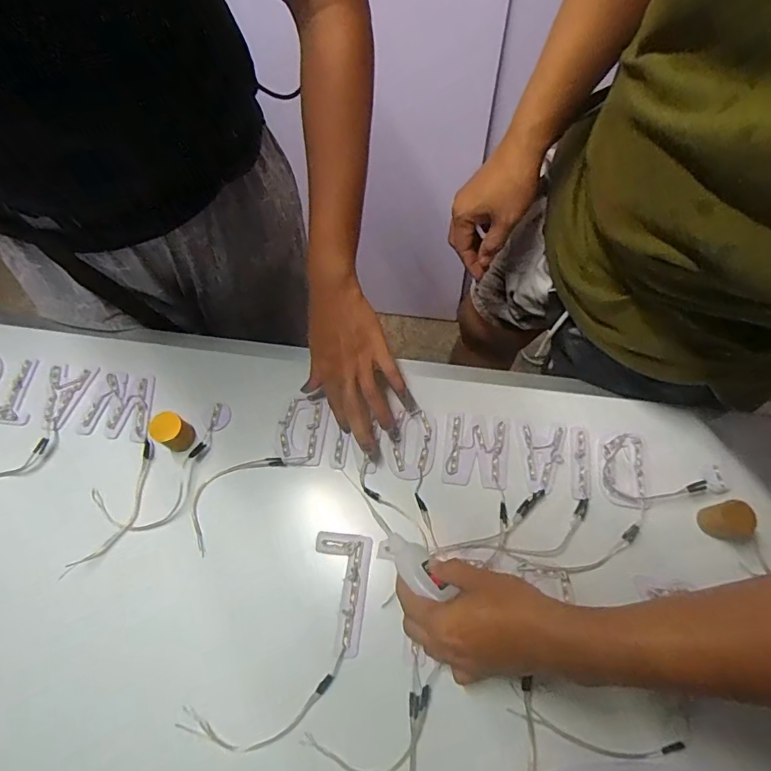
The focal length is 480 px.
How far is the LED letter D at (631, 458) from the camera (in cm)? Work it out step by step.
Edge pixels: (621, 433), (626, 507)
Actual span ≈ 7.9 cm
Apparent span = √((626 - 621)² + (507 - 433)²) = 74 px
Distance = focal length · actual span / apparent span = 480 · 7.9 / 74 = 51.2 cm
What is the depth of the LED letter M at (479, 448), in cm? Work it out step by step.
Edge pixels: (462, 414), (462, 486)
Actual span ≈ 8.0 cm
Apparent span = 486 - 414 = 72 px
Distance = focal length · actual span / apparent span = 480 · 8.0 / 72 = 53.3 cm
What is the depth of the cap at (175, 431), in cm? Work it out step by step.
Edge pixels: (150, 420), (193, 444)
Actual span ≈ 5.4 cm
Apparent span = √((193 - 150)² + (444 - 420)²) = 49 px
Distance = focal length · actual span / apparent span = 480 · 5.4 / 49 = 52.9 cm
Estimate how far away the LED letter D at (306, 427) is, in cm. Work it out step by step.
Edge pixels: (302, 397), (302, 466)
Actual span ≈ 7.8 cm
Apparent span = 466 - 397 = 69 px
Distance = focal length · actual span / apparent span = 480 · 7.8 / 69 = 54.3 cm
